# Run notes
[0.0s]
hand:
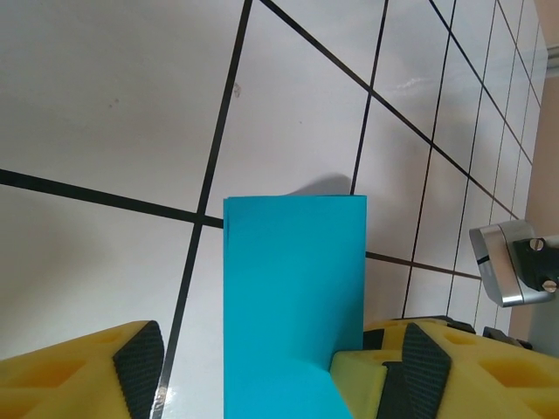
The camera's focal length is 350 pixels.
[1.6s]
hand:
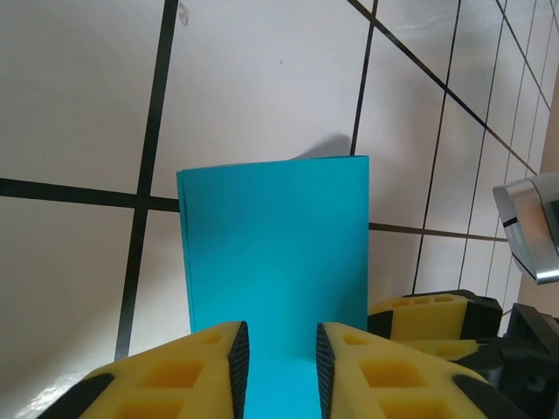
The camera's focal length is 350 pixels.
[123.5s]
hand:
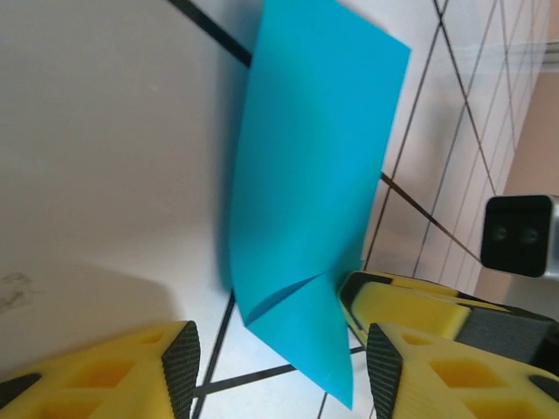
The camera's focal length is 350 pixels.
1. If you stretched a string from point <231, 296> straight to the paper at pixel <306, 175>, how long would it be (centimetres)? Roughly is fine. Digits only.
5
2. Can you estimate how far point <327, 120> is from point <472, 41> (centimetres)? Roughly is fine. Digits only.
21
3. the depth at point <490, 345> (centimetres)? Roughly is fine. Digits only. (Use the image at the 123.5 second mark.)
13
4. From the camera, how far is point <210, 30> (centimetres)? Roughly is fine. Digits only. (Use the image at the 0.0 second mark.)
13
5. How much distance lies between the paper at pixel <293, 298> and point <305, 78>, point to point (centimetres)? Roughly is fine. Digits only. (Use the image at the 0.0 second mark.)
11
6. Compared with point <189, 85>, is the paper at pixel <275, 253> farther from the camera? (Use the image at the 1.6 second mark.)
Yes
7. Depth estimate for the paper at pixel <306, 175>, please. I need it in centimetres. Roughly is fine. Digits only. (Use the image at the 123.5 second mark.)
12
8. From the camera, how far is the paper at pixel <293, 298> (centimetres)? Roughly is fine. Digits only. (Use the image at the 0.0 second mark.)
17
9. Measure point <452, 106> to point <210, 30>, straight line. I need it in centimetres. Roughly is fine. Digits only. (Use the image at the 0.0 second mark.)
25
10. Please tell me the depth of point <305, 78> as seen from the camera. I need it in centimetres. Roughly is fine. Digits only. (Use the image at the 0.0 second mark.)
17
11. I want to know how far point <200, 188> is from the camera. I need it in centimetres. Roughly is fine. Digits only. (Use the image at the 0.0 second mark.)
14
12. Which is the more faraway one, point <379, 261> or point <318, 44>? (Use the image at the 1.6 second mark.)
point <379, 261>
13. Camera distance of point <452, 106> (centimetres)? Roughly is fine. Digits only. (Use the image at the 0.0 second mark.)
31
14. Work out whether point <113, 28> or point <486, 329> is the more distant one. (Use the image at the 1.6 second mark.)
point <486, 329>
